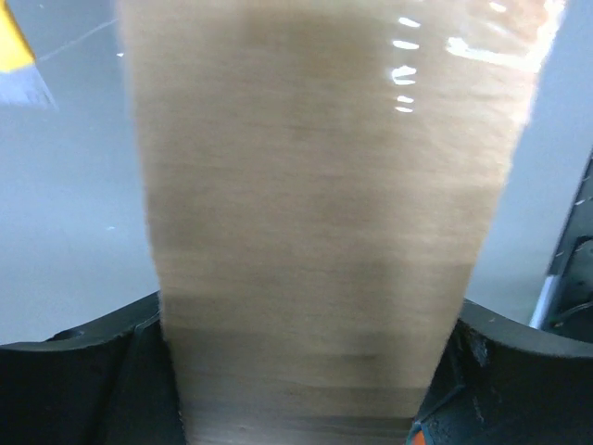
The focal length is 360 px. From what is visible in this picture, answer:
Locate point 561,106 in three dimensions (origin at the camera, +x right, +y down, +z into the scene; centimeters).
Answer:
(21.1, -9.5, 29.1)

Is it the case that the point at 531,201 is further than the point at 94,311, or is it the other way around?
the point at 94,311

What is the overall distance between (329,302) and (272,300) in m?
0.012

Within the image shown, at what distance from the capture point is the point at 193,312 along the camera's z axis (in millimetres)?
81

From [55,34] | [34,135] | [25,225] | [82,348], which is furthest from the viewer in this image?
[25,225]

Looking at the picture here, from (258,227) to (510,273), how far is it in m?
0.379

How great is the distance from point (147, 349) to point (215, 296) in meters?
0.020

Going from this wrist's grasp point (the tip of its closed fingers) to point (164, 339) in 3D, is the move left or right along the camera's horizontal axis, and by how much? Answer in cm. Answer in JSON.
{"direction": "left", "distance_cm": 3.5}

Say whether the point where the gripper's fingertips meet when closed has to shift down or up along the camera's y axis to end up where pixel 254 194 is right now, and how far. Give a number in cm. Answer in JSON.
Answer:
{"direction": "up", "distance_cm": 2.4}

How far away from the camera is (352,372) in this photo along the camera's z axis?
0.276ft

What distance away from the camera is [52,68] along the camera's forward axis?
0.319 meters

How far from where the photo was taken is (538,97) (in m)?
0.290

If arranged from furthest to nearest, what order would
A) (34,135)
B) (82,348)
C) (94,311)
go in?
1. (94,311)
2. (34,135)
3. (82,348)

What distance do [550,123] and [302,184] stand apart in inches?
12.62

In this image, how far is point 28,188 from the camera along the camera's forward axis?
15.13 inches

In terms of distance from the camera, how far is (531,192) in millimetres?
328

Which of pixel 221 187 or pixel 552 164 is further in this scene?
pixel 552 164

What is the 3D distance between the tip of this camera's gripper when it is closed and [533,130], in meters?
0.266

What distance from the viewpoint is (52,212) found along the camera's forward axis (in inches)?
15.60

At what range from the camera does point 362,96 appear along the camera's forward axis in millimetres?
59

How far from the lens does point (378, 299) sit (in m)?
0.076

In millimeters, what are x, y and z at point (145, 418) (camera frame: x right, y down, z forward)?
(-35, 43, 80)

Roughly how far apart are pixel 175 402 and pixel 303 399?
3.5cm

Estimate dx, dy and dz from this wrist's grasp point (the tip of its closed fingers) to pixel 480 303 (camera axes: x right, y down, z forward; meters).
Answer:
(0.195, 0.069, 0.244)

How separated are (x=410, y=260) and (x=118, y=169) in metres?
0.361

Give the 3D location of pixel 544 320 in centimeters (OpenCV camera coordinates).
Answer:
(26.2, 10.5, 38.6)

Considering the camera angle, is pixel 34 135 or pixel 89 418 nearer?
pixel 89 418
